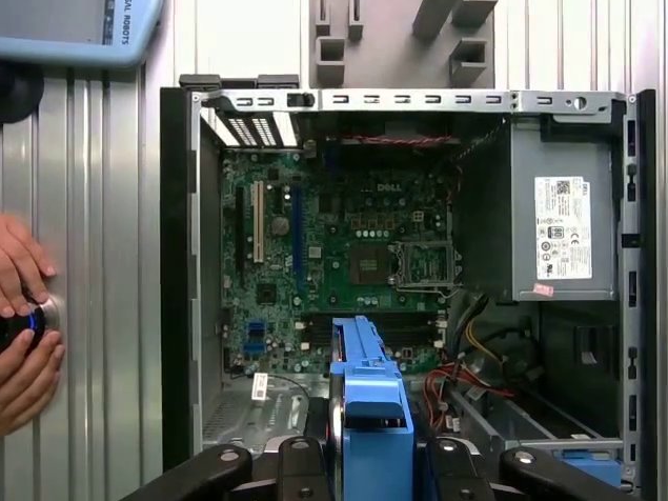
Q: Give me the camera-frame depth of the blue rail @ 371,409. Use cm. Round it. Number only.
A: 12
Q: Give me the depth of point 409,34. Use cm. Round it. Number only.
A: 47
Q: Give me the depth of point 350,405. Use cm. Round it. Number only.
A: 12
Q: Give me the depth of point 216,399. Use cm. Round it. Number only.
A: 42
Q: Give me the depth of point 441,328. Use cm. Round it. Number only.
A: 45
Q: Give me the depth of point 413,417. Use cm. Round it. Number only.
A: 13
